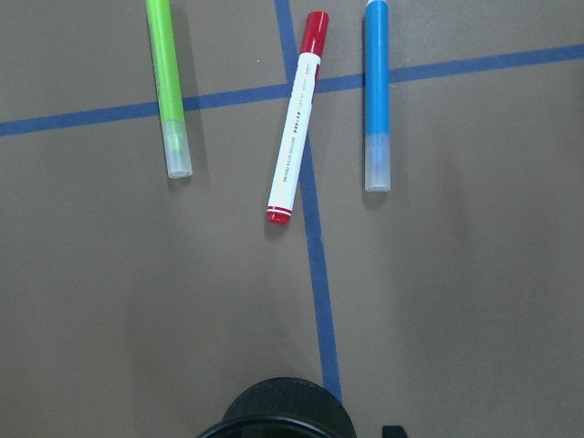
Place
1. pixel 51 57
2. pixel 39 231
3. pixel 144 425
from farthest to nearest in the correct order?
1. pixel 51 57
2. pixel 39 231
3. pixel 144 425

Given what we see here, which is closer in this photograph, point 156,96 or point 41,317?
point 41,317

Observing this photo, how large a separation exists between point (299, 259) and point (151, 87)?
15.7 centimetres

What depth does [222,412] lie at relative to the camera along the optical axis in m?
0.249

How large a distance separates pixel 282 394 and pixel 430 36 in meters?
0.246

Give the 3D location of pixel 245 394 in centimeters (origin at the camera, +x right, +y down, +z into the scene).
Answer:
(-2.7, 10.1, 24.5)

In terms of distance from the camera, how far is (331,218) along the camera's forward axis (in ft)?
0.880

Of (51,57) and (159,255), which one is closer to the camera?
(159,255)

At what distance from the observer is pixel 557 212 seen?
0.261 m

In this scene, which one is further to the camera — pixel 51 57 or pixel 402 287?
pixel 51 57

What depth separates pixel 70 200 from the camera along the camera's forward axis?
279 millimetres

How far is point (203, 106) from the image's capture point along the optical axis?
28.7 cm

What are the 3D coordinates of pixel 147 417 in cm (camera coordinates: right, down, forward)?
(-8.6, 11.7, 25.1)

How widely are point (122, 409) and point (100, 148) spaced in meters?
0.167

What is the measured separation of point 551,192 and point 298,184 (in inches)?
6.22

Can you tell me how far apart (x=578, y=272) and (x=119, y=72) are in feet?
1.066

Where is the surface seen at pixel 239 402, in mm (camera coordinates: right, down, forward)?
(-30, 103, 239)

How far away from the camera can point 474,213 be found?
264 millimetres

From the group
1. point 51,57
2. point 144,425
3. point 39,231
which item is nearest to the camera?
point 144,425

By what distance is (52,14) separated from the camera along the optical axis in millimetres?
306

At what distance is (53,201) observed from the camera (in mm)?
279

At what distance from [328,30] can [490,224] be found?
16.9 centimetres

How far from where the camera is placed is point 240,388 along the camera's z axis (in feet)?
0.825
